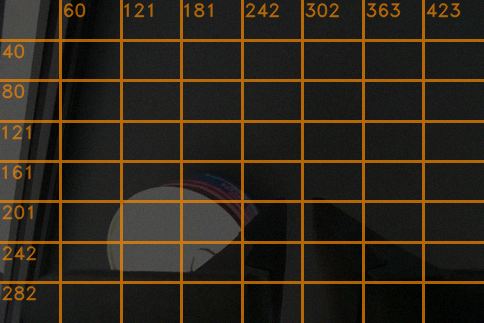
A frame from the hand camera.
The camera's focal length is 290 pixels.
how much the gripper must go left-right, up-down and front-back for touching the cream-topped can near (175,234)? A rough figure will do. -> left 6 centimetres, down 3 centimetres and forward 3 centimetres
